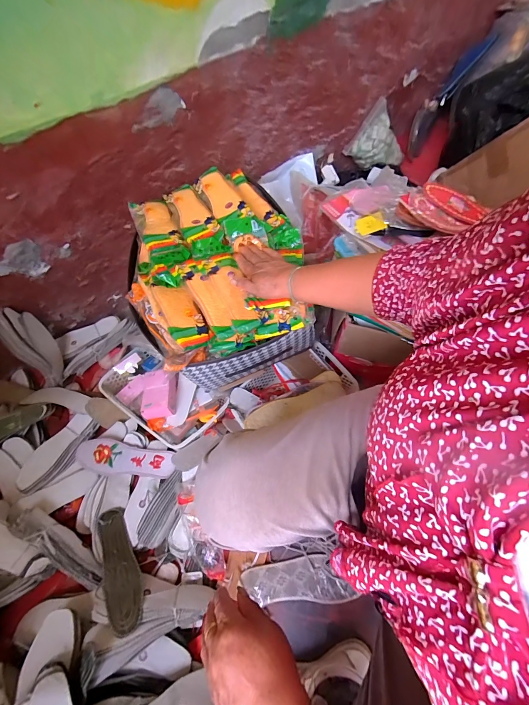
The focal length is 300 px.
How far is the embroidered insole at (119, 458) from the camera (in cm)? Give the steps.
Opposite edges: (76, 455), (172, 460)
True span: about 23.3 cm
Span in the image = sqrt((172 - 76)^2 + (460 - 455)^2) = 96 px
Depth = focal length * true span / span in the image = 300 * 23.3 / 96 = 72.8 cm
